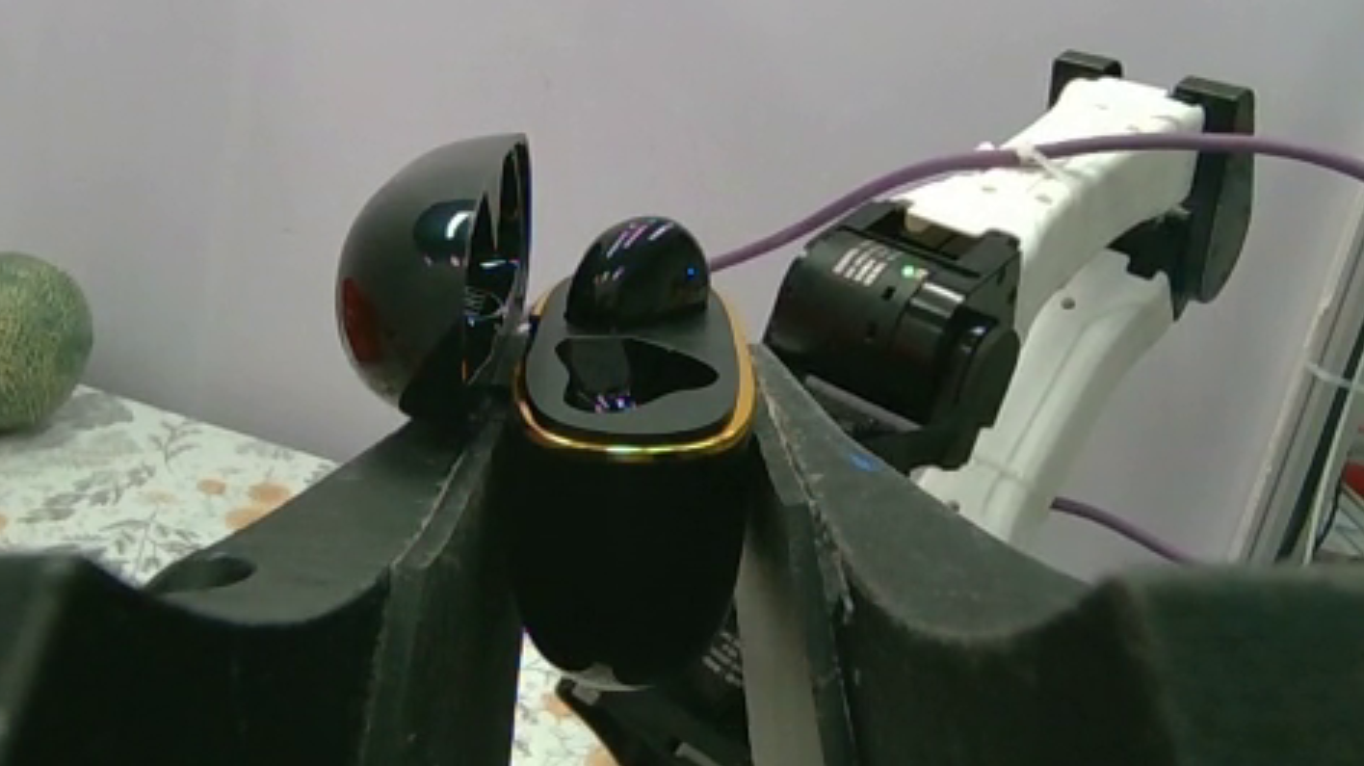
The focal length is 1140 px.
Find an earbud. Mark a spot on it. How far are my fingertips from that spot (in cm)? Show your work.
Where the fingertips would meet: pixel (631, 364), depth ≈ 14.9 cm
Earbud: pixel (642, 276), depth ≈ 12.9 cm
Forward = object depth - fingertip depth = 12.9 - 14.9 = -2.0 cm
Right of the fingertips ≈ 0.1 cm
Down from the fingertips ≈ -1.2 cm
Straight-line distance = sqrt(forward^2 + right^2 + down^2) = sqrt((-2.0)^2 + 0.1^2 + (-1.2)^2) = 2.3 cm
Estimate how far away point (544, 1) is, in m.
0.81
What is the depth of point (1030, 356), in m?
0.55
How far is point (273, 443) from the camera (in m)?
0.86
